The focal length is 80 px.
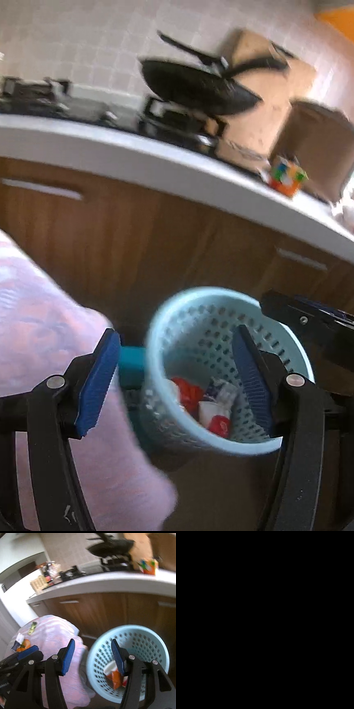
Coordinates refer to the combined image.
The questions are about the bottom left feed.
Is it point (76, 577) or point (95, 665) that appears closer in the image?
point (95, 665)

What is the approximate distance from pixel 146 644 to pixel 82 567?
35.97 inches

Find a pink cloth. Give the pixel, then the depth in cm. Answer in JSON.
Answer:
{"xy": [56, 636], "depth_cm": 31.2}

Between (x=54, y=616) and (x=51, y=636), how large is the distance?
134mm

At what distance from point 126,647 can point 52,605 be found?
550 millimetres

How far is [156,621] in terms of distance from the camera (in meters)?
0.279

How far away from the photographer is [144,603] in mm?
258

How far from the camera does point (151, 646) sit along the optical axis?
0.786ft

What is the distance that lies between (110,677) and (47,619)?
1.386 ft

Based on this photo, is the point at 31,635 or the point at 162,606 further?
the point at 31,635

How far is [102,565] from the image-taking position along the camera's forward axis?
1.504 feet

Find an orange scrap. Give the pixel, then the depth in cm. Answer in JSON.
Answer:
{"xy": [24, 645], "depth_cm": 27.8}

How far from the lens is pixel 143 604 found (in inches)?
10.41

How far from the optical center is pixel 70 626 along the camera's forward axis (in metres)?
0.444

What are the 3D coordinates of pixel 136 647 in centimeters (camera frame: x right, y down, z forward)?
(22.5, 12.3, 32.6)

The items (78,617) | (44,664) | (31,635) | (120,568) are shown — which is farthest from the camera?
(78,617)

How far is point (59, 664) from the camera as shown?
7.1cm

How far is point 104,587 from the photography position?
28.2cm

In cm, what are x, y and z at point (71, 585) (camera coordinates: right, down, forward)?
(-7.3, -15.6, 34.1)
